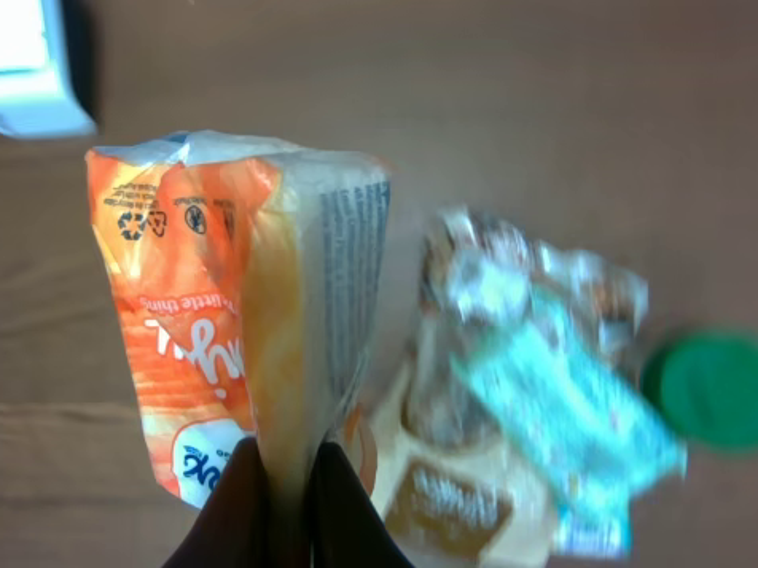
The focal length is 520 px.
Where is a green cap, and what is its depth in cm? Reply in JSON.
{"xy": [717, 382], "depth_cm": 27.6}
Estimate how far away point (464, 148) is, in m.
0.39
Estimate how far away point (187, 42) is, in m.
0.43
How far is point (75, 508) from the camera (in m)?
0.41
